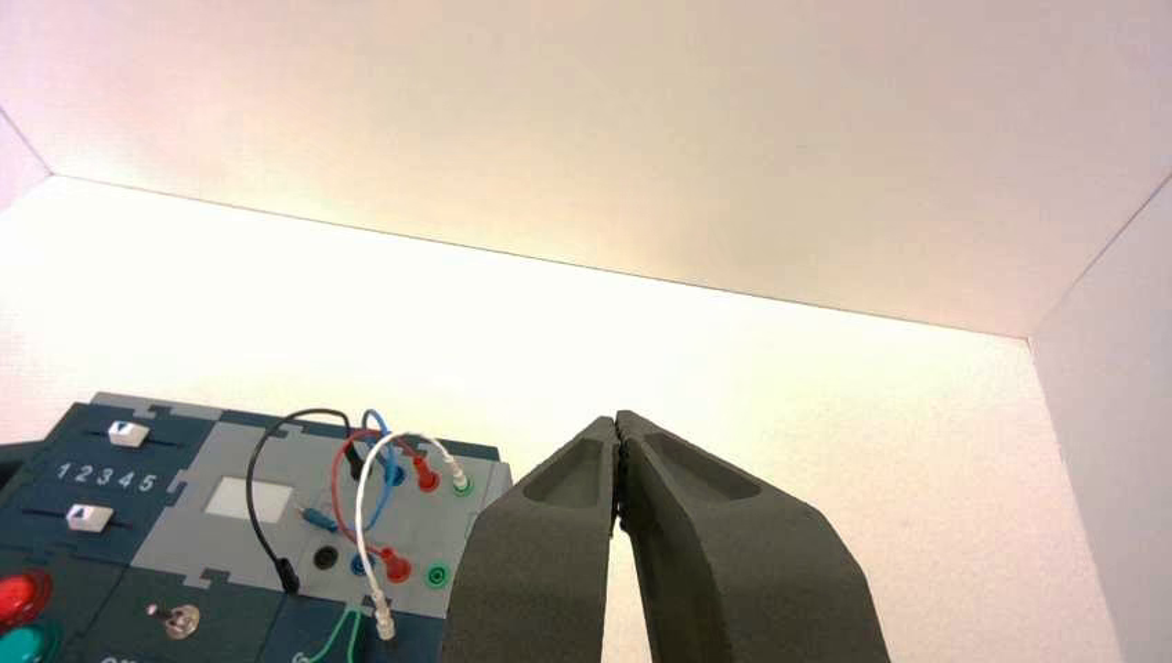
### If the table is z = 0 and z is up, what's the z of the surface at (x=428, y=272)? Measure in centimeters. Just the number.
0.0

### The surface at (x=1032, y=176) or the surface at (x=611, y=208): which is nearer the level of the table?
surface at (x=611, y=208)

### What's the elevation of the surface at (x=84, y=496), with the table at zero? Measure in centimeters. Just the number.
6.2

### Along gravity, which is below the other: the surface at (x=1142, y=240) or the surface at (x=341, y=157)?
surface at (x=341, y=157)

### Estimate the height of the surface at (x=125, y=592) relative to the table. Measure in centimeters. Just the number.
6.3

